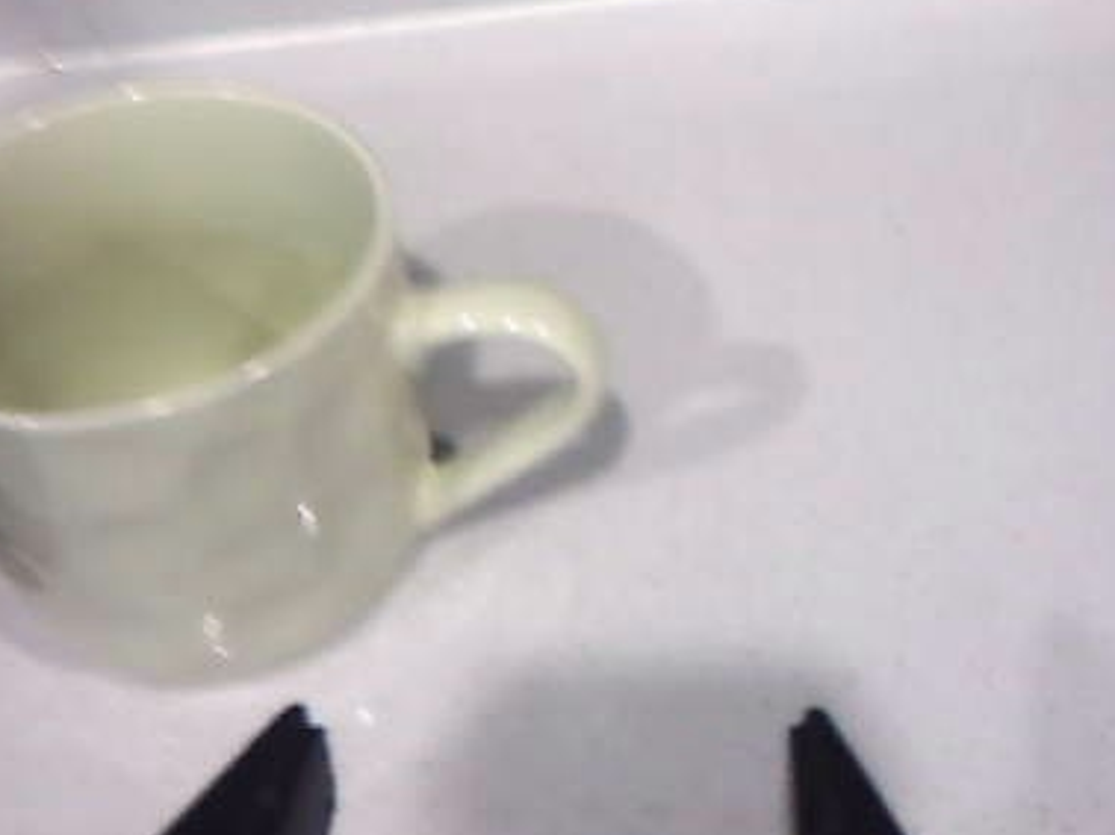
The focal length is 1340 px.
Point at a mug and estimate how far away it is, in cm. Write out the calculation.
Position in the image: (148, 328)
Opposite edges: (23, 115), (397, 568)
Span in the image = sqrt((397 - 23)**2 + (568 - 115)**2) = 587 px
Actual span ~ 11.6 cm
Distance from the camera = focal length * actual span / span in the image = 1340 * 11.6 / 587 = 26.5 cm
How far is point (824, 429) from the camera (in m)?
0.323
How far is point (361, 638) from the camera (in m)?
0.279
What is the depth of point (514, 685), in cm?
27.3
